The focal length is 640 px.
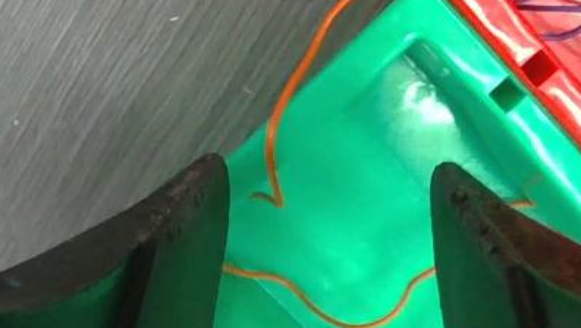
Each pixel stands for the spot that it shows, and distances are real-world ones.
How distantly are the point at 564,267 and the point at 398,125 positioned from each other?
0.484ft

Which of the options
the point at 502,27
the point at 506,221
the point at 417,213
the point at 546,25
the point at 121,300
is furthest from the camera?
the point at 417,213

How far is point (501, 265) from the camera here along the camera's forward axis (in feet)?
0.275

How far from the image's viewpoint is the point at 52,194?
0.242 meters

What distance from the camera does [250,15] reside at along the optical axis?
0.222m

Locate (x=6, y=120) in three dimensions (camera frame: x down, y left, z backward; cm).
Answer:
(-1.6, 10.2, -23.5)

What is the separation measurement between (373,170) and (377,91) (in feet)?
0.096

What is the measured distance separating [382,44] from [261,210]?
0.104 metres

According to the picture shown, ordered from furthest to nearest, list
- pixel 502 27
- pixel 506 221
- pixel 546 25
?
pixel 546 25 > pixel 502 27 > pixel 506 221

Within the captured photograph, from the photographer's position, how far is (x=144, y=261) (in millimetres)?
90

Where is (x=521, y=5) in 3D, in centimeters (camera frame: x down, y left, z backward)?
(-5.6, -8.1, -21.2)

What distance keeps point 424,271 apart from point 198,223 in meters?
0.142

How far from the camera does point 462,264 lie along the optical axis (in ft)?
0.350

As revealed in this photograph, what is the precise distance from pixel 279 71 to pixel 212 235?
4.23 inches

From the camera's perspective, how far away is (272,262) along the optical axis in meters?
0.240

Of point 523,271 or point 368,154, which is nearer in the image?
point 523,271

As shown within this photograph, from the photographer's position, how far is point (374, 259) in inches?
9.41

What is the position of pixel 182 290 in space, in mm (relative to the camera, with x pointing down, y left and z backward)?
(20, 17, -108)

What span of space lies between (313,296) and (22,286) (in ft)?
0.566

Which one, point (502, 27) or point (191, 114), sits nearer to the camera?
point (502, 27)

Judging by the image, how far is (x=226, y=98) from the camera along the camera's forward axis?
23.0 cm

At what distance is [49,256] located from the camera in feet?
0.306

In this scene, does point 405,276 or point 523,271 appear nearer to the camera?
point 523,271
